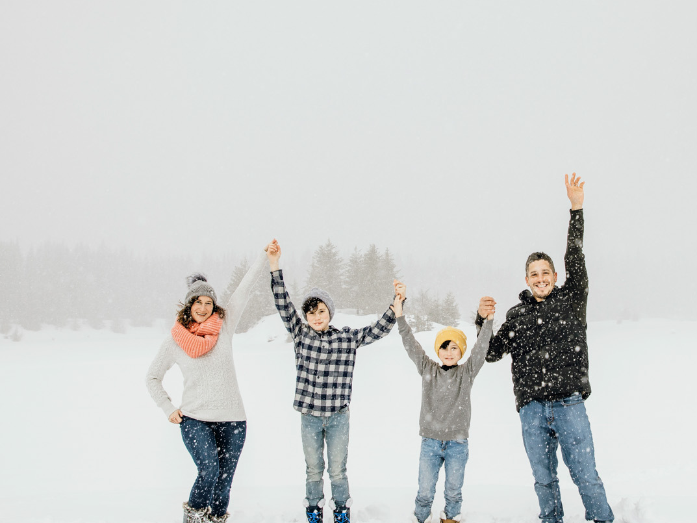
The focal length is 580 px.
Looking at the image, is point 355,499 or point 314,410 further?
point 355,499

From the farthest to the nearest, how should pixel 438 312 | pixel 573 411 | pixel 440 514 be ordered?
pixel 438 312 > pixel 440 514 > pixel 573 411

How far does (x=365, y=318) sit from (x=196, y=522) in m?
26.3

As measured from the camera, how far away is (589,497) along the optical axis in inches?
185

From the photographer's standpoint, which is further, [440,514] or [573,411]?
[440,514]

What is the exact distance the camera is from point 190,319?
5551 mm

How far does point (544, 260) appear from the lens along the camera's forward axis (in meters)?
5.11

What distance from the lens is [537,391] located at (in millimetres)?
4854

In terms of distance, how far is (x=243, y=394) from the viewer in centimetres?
1818

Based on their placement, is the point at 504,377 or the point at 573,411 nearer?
the point at 573,411

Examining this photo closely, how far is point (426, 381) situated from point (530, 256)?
1.54m

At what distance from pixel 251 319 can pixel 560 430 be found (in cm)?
3777

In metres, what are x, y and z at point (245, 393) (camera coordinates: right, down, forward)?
(-2.89, 3.80, 17.73)

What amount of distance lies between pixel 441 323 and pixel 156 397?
26.6 meters

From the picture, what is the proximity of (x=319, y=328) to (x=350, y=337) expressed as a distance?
312mm

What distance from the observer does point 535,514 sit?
5.43m

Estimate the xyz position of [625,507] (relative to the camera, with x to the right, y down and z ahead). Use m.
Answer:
(2.54, 2.29, 5.11)

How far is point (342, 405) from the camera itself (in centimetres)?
552

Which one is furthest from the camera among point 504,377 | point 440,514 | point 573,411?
point 504,377

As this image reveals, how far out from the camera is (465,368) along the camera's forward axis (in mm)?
5448

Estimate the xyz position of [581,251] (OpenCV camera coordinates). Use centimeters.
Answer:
(205, -8, 491)

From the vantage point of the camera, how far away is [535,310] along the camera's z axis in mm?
5055

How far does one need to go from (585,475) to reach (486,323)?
153cm
